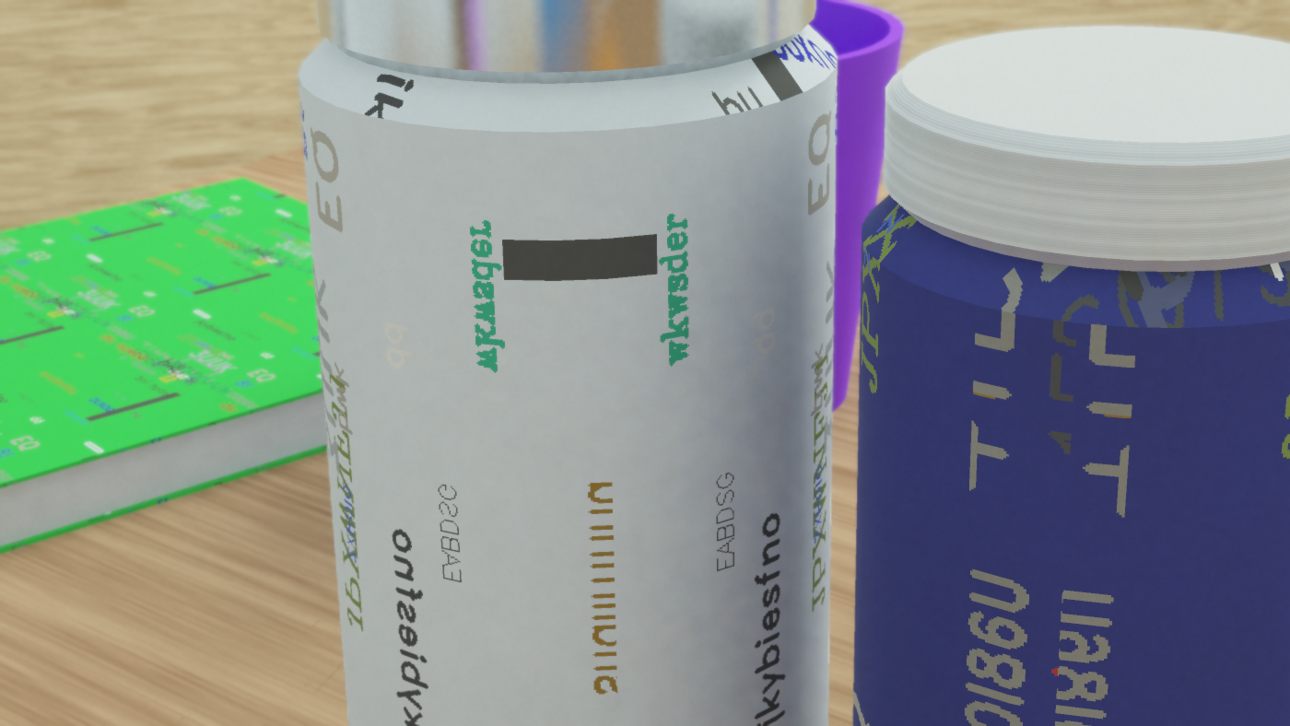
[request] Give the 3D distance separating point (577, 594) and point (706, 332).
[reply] about 4.1 cm
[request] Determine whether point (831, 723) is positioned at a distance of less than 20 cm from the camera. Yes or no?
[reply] no
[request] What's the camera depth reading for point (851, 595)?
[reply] about 43.8 cm
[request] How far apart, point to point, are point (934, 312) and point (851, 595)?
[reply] about 18.6 cm
